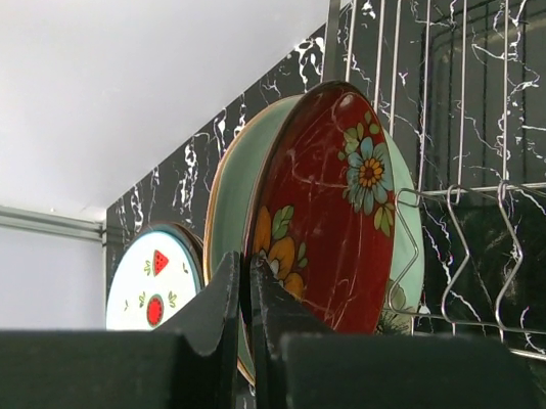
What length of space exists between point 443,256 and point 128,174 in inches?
21.03

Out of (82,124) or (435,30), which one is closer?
(435,30)

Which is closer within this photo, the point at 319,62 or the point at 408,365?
the point at 408,365

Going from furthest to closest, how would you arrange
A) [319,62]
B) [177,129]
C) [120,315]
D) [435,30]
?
1. [177,129]
2. [120,315]
3. [319,62]
4. [435,30]

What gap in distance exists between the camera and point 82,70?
0.463 meters

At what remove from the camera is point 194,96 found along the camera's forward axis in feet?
1.783

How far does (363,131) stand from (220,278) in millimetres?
144

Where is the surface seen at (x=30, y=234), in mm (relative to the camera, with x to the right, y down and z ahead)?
(-455, 56, 720)

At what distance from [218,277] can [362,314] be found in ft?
0.485

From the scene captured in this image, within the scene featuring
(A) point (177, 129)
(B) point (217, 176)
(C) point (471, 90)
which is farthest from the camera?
(A) point (177, 129)

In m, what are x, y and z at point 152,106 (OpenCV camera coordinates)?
(-0.166, -0.134, 0.543)

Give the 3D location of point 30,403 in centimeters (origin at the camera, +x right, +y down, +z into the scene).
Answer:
(-1.9, 1.5, 2.9)

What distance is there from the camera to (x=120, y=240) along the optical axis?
70.4cm

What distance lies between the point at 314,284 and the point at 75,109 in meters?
0.456

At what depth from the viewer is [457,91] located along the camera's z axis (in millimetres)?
347

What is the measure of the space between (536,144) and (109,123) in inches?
19.72

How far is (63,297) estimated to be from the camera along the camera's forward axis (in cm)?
72.1

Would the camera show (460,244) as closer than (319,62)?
Yes

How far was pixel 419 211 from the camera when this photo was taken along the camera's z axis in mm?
345

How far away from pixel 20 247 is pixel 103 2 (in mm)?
505

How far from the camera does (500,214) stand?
0.303m

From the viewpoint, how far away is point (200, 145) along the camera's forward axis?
23.41 inches

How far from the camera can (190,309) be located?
89 millimetres
